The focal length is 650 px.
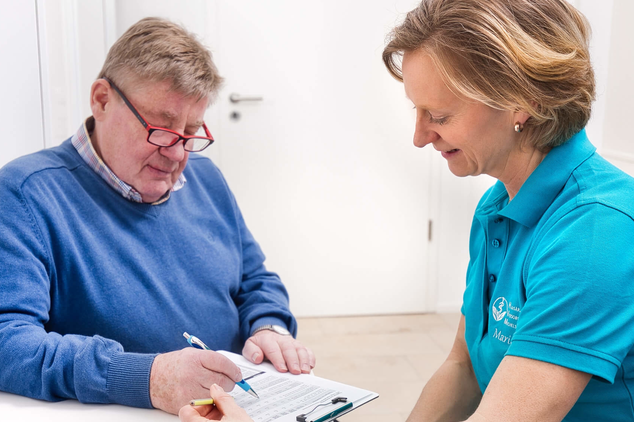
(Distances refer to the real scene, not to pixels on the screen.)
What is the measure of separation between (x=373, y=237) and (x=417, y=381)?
3.08 ft

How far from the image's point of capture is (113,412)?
0.91 meters

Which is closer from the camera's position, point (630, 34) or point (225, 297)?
point (225, 297)

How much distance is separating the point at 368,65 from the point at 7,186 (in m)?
2.46

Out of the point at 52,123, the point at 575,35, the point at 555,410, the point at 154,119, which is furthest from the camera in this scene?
the point at 52,123

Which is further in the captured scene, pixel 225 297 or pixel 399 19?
pixel 225 297

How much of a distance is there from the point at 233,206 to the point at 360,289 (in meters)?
2.06

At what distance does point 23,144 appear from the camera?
6.61 feet

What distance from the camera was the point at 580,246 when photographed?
0.83m

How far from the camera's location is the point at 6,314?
1.01 metres

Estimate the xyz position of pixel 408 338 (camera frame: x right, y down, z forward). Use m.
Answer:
(0.45, 0.63, 3.24)

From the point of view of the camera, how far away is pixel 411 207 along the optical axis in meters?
3.50

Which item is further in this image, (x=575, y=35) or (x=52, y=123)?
(x=52, y=123)

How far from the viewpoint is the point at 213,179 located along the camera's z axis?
5.13 ft

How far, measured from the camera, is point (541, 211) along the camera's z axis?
96 centimetres

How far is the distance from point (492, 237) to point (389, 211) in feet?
7.98

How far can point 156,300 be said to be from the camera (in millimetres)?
1263

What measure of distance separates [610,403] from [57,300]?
0.91 meters

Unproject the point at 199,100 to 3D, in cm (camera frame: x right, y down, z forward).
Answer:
(-24, -22, 131)

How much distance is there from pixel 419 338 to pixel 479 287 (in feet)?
7.35

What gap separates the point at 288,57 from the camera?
10.7ft

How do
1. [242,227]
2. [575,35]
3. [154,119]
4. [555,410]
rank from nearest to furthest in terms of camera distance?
[555,410]
[575,35]
[154,119]
[242,227]

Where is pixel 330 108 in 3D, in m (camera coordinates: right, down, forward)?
(0.06, -0.52, 3.35)
